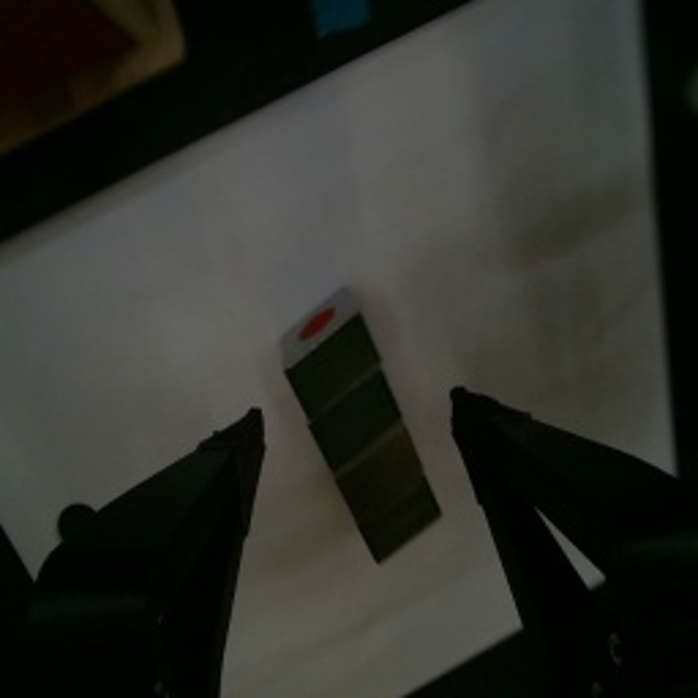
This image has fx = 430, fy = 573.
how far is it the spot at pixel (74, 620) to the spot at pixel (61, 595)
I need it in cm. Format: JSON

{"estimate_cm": 0.4}

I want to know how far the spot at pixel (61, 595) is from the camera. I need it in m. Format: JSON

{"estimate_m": 0.069}

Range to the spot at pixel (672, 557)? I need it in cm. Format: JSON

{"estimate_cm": 7.2}

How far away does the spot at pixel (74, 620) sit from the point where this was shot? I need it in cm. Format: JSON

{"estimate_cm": 6.8}

